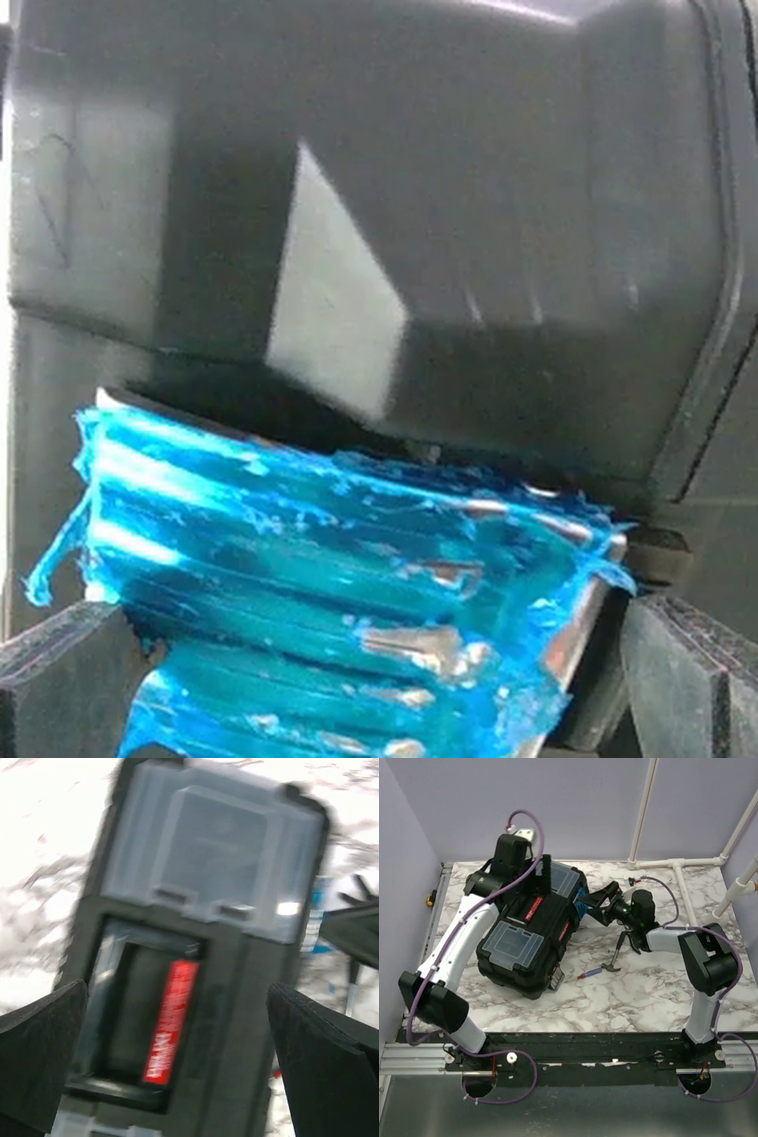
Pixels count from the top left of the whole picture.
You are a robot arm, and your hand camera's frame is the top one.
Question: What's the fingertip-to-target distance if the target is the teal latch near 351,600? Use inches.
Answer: 0.2 inches

